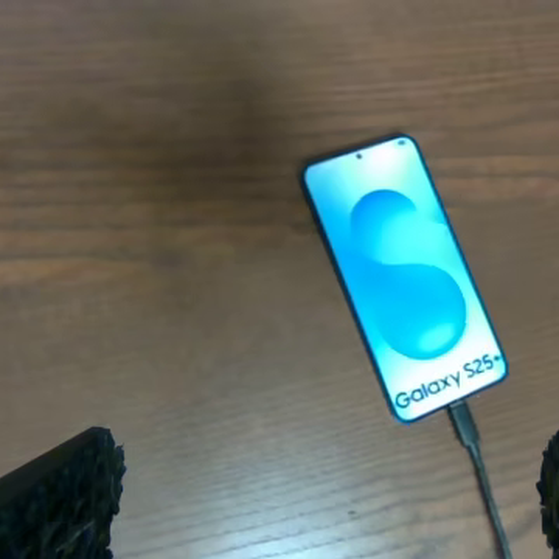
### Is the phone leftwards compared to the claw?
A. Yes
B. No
B

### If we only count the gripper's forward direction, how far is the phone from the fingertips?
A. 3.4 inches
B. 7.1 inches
B

